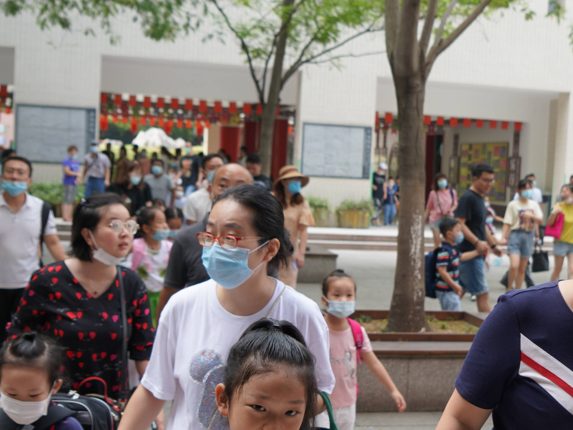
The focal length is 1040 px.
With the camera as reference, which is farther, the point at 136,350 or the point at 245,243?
the point at 136,350

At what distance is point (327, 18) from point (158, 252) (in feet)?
33.5

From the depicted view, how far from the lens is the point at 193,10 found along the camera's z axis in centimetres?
2469

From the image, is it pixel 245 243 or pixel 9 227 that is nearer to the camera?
pixel 245 243

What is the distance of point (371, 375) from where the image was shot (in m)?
8.29

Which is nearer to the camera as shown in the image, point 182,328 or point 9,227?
point 182,328

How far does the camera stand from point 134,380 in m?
4.94

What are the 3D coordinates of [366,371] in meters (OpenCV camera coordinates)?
(0.64, 1.26, 8.30)

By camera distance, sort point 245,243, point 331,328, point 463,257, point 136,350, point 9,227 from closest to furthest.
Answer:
point 245,243, point 136,350, point 331,328, point 9,227, point 463,257

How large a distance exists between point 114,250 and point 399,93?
5373mm

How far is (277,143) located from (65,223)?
9.52 m

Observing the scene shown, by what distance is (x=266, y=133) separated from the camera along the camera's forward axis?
17.0 metres

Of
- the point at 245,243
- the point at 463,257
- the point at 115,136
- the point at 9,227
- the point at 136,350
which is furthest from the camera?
the point at 115,136

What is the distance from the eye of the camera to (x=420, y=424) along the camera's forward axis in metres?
8.08

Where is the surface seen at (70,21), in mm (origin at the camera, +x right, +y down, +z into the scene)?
(-4653, -4229, 23983)

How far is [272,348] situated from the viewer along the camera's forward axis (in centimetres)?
270

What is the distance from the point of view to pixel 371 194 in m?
27.4

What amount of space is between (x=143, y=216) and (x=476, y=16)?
3991mm

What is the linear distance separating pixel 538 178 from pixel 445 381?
21.5m

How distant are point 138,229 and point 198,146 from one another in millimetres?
29962

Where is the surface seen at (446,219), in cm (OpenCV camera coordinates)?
(188, 5, 1214)

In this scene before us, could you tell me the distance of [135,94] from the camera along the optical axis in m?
26.7

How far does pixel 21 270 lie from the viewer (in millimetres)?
8009
